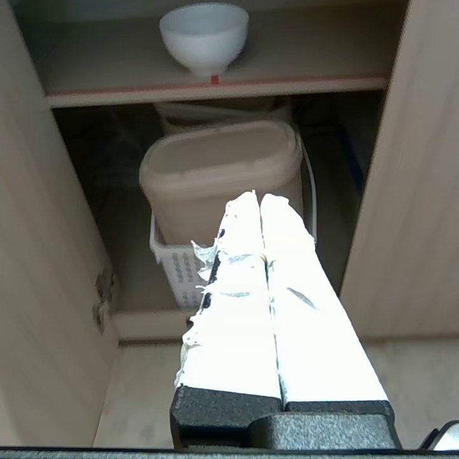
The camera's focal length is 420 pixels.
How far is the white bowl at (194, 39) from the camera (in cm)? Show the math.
Real span ≈ 10.3 cm
Edge pixels: (162, 39), (245, 39)
Span in pixels = 245 - 162 = 83 px
Depth = focal length × real span / span in pixels = 420 × 10.3 / 83 = 52.1 cm
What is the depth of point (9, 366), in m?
0.45
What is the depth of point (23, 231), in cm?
47.3
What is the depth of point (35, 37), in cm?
67.6
